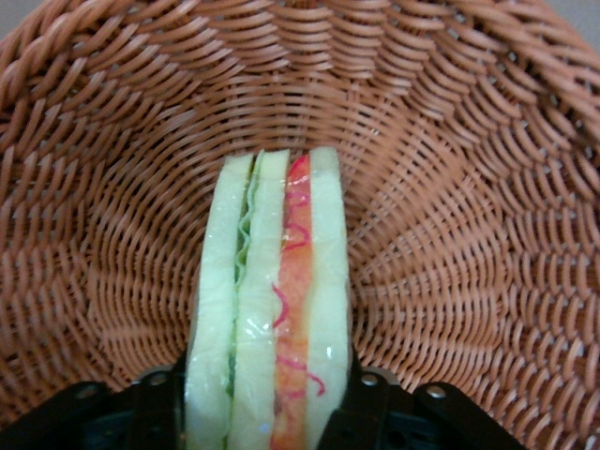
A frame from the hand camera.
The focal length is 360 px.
**Question:** So how far away from us is the basket seen at (450, 187) in this picture, in inches? Format: JSON
**Answer:** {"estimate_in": 6.5}

**Question:** What is the distance between the camera and the sandwich seen at (272, 300), in inches? Format: JSON
**Answer:** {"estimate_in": 4.4}

**Question:** Nearer to camera: the spot at (183, 103), or the spot at (213, 247)? Format: JSON
**Answer:** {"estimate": "spot at (213, 247)"}

**Question:** 4in — is the spot at (476, 284) closer than that to the camera? Format: JSON
**Answer:** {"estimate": false}

**Question:** Could you estimate how far the spot at (264, 365) is from the camera, in inches? Format: JSON
**Answer:** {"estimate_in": 4.1}

**Question:** Depth to the spot at (386, 329), please. Report lengths in inches. Format: JSON
**Answer:** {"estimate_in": 7.3}

